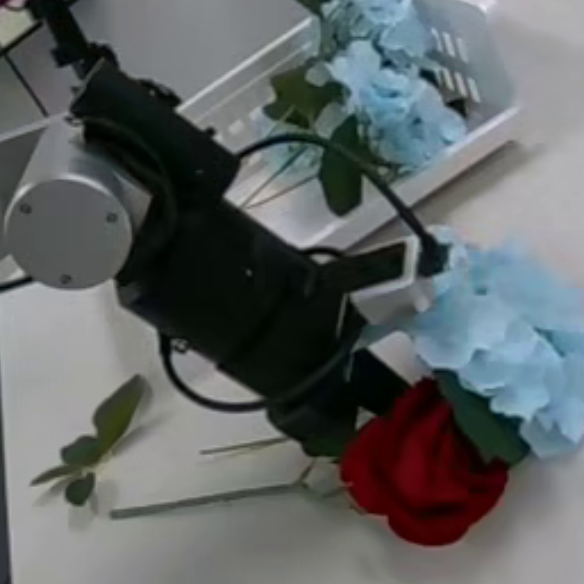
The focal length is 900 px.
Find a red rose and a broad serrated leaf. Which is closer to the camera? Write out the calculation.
Red rose: pixel (419, 469), depth ≈ 47.4 cm
Broad serrated leaf: pixel (123, 410), depth ≈ 75.5 cm
Compare the depths: 47.4 < 75.5
Answer: red rose
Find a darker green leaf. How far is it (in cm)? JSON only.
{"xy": [80, 489], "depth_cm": 69.5}
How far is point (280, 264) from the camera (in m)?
0.52
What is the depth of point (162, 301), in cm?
51.0
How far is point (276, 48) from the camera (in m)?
0.91
